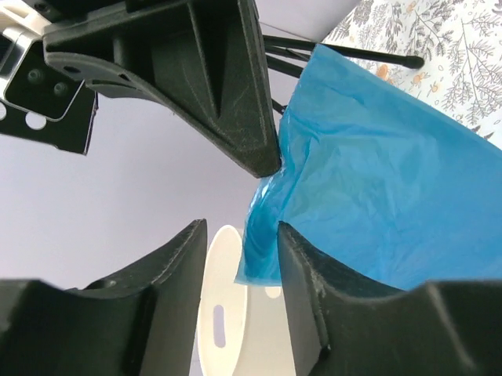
Prompt: The trash bag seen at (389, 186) sits on which side of the fingers, left or right?
Response: Right.

Prompt: What forward advance puts the fingertips level with the trash bag? Use millimeters. A rough figure will do.
Response: Around 21 mm.

